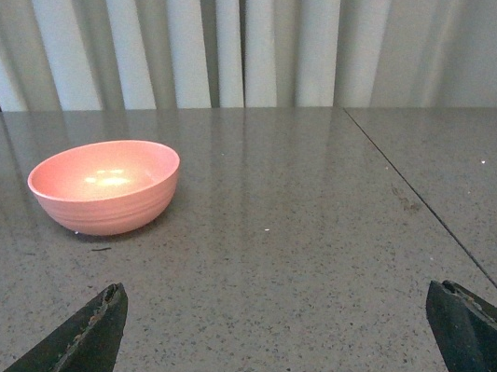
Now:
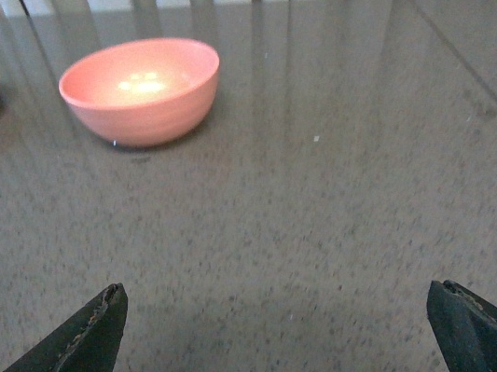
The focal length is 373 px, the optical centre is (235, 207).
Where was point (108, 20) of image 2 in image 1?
[78, 119]
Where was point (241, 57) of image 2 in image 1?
[199, 155]
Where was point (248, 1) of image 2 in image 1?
[208, 107]
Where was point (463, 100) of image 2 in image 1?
[392, 196]
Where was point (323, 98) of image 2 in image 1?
[272, 193]
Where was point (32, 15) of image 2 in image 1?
[4, 111]
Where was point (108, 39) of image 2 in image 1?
[77, 136]
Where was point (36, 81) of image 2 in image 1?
[2, 172]
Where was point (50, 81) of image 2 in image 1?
[16, 173]
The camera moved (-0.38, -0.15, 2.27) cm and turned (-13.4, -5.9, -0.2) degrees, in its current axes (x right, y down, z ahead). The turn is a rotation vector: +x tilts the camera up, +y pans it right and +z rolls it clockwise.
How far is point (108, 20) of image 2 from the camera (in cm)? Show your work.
Same point in image 1: (78, 119)
Lens distortion: small
With the camera's turn undone = (78, 119) rotated by (13.4, 5.9, 0.2) degrees = (111, 25)
Shift in y = 25 − 20 = 5 px, too small to triangulate
Depth by eye ≈ 62.1 cm
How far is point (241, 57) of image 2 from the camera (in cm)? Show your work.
Same point in image 1: (199, 155)
Lens distortion: small
With the camera's turn undone = (199, 155) rotated by (13.4, 5.9, 0.2) degrees = (237, 62)
Shift in y = 62 − 57 = 5 px, too small to triangulate
Depth by eye ≈ 45.9 cm
